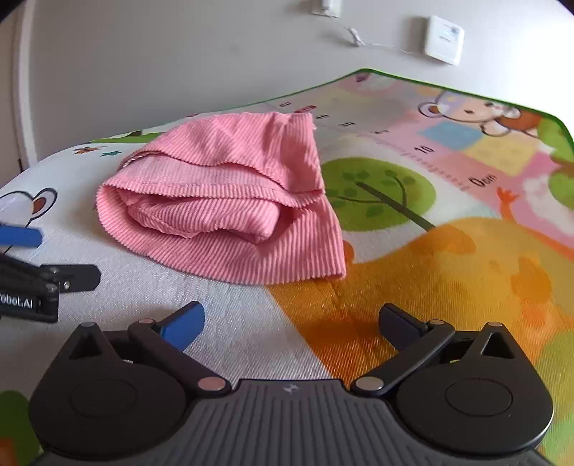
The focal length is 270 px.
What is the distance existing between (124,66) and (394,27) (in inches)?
36.08

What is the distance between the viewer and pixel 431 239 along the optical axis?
0.190 metres

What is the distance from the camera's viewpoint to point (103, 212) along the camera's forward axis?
16.3 cm

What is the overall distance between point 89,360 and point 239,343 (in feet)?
0.287

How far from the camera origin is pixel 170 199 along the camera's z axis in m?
0.173

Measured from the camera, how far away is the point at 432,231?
0.199 m

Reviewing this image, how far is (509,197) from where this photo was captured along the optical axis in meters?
0.212

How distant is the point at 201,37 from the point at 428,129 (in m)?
0.738

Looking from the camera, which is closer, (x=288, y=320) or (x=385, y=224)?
(x=288, y=320)

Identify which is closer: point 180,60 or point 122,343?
point 122,343

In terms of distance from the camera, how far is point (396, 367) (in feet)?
0.206

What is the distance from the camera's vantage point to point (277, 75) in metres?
0.705

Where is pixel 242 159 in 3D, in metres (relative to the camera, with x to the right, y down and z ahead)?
(-0.036, -0.060, 0.179)

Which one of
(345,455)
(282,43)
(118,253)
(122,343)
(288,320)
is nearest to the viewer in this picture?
(345,455)

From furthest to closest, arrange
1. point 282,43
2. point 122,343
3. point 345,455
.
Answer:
point 282,43 → point 122,343 → point 345,455

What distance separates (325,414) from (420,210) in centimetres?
21.7

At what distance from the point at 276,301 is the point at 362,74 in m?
0.740

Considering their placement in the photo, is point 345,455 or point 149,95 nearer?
point 345,455

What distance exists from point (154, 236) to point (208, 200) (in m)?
0.052

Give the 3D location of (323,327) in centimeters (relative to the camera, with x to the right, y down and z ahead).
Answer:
(1.7, 4.7, 14.7)

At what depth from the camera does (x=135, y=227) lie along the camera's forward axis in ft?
0.589

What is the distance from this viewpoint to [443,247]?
0.181 meters

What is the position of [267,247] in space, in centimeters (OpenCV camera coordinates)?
(-1.6, 0.2, 16.4)
